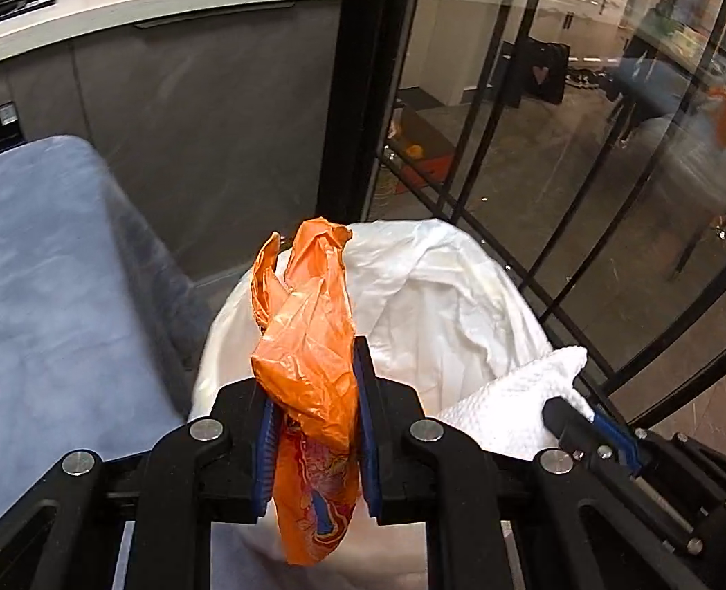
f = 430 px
Is the point at x=196, y=79 farther from the camera than the point at x=313, y=499, or is it the other way around?
The point at x=196, y=79.
For the point at x=306, y=374 and the point at x=204, y=113, whose distance to the camera is larger?
The point at x=204, y=113 lies farther out.
the depth at the point at x=226, y=70? (in cm)
Roughly 66.3 centimetres.
Depth reading at the point at x=48, y=438? (in cm)
Estimated at 19.2 centimetres.
What's the camera's distance to the point at x=398, y=181? (in cm)
Looks like 88.1 centimetres.
